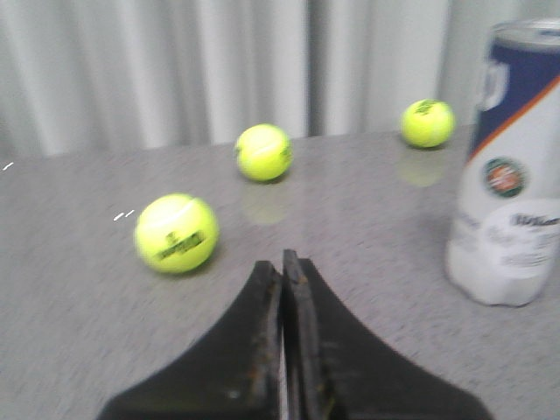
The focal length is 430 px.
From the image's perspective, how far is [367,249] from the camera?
0.413 meters

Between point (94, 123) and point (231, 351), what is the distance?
62.6 centimetres

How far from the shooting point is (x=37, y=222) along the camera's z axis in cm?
46.4

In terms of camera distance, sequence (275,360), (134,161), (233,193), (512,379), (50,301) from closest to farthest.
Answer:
(275,360) → (512,379) → (50,301) → (233,193) → (134,161)

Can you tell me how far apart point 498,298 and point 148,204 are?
36.4cm

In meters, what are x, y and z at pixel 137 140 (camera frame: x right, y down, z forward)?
(-0.210, -0.074, 0.633)

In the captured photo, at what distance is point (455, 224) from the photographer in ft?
1.140

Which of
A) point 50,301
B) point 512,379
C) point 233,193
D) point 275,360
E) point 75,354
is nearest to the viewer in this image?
point 275,360

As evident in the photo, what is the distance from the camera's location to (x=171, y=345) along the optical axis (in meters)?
0.319

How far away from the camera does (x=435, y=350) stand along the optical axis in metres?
0.310

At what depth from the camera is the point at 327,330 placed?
0.078 metres

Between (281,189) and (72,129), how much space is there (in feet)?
1.057

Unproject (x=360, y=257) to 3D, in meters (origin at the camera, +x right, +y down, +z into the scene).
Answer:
(0.075, 0.063, 0.402)

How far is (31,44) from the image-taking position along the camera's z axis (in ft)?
1.788

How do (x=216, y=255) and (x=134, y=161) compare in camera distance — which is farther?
(x=134, y=161)

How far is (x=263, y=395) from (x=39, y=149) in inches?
26.06

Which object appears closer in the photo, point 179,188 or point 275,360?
point 275,360

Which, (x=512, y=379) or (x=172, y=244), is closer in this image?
(x=512, y=379)

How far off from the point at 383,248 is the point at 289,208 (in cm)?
11.6

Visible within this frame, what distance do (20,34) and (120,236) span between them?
0.304 meters

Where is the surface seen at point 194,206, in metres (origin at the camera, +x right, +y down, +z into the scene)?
(-0.074, 0.014, 0.370)

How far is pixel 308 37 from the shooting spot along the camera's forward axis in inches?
24.01

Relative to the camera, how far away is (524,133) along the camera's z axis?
277 millimetres
